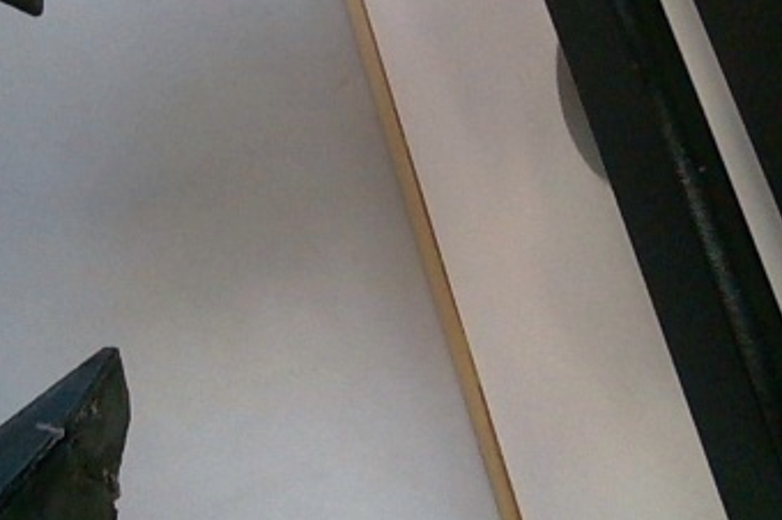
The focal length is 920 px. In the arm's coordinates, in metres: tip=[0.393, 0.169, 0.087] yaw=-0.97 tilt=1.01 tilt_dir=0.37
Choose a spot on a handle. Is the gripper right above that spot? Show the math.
Handle: at (693, 185)
Where the gripper would land: (241, 499)
Error right in the image ~ 0.014 m
Error up in the image ~ 0.017 m
Image right, in the arm's axes = (cos(yaw), sin(yaw)) = (cos(-0.97), sin(-0.97)) = (0.565, -0.825)
Image up, in the arm's axes = (-sin(yaw), cos(yaw)) = (0.825, 0.565)
Move = error right * image right + error up * image up = 0.014 * (0.565, -0.825) + 0.017 * (0.825, 0.565) = (0.022, -0.002) m
Goal = tip + move = (0.393, 0.169) + (0.022, -0.002) = (0.415, 0.167) m
Distance to move = sqrt(0.022**2 + (-0.002)**2) = 0.022 m
Lined up (within 0.02 m)? 0.022 >= 0.02, so no
